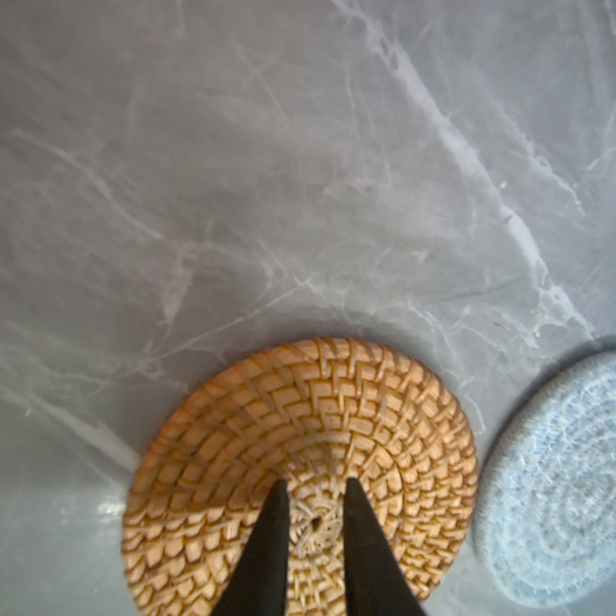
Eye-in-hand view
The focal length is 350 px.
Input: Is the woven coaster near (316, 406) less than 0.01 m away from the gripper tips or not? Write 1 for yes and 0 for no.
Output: 0
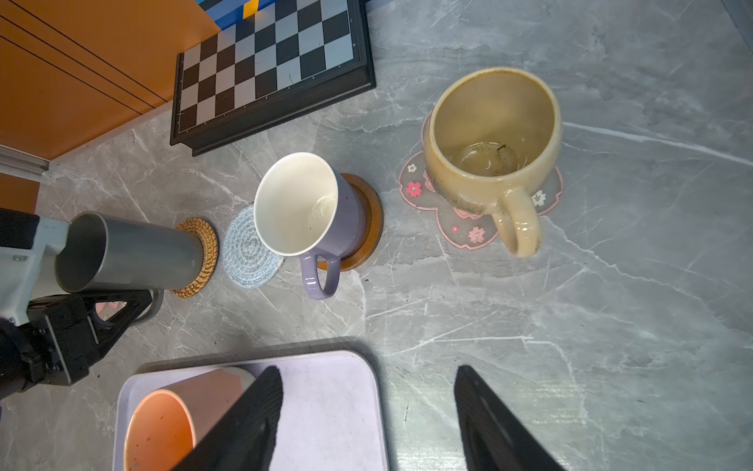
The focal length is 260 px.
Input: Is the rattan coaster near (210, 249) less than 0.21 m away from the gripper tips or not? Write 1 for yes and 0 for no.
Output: 0
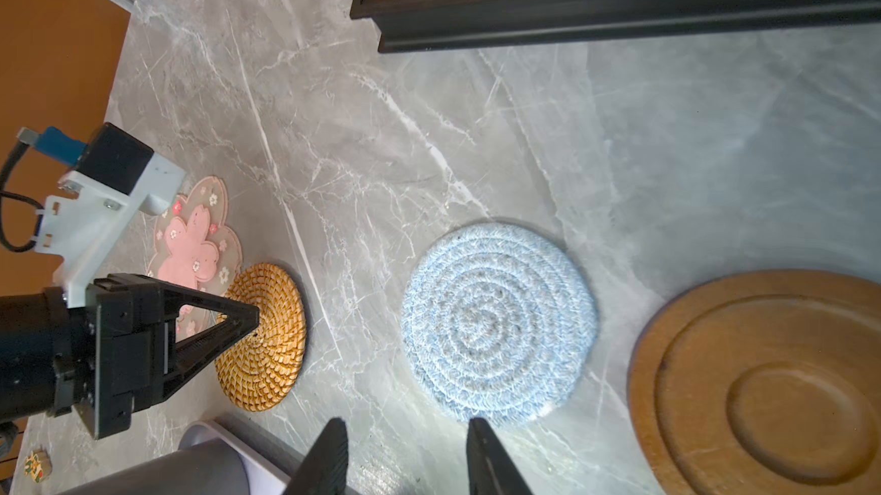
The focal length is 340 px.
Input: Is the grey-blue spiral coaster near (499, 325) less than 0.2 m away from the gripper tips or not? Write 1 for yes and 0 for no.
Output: 1
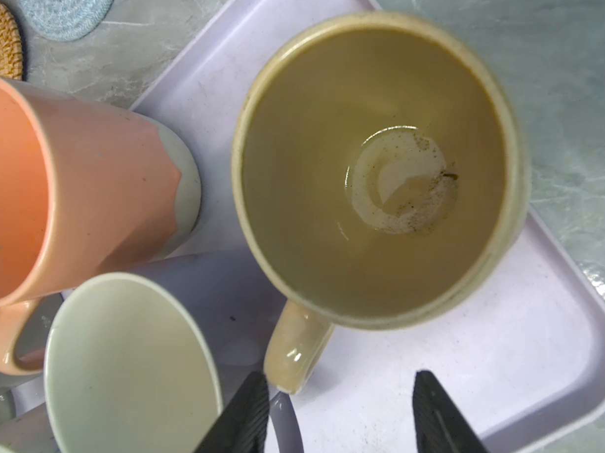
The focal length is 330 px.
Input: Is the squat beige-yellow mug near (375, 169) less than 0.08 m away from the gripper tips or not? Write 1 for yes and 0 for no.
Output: 0
